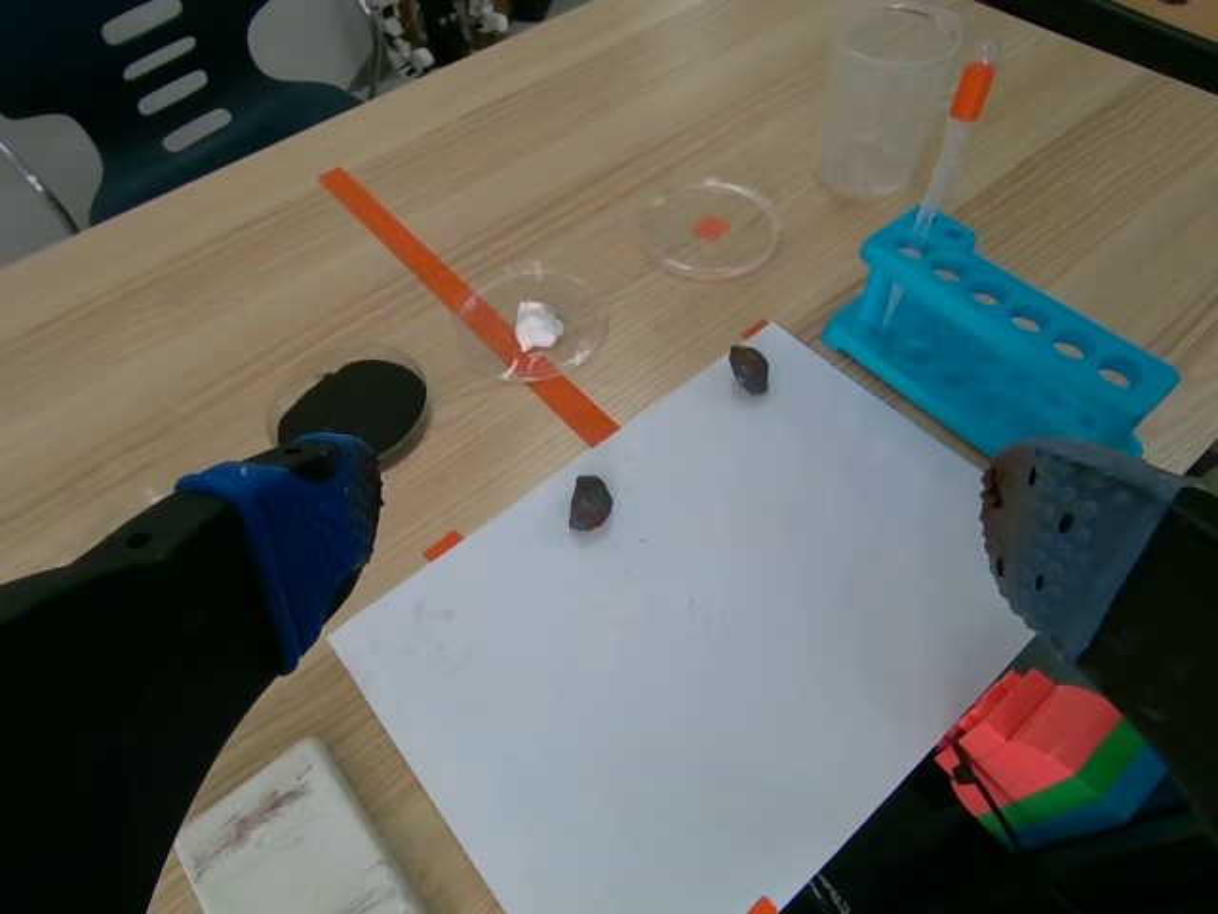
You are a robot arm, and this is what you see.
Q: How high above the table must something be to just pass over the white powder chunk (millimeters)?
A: 17 millimeters
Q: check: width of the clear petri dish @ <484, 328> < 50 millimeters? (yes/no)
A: No
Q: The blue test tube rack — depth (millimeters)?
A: 390 millimeters
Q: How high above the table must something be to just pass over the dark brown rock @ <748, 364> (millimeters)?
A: 20 millimeters
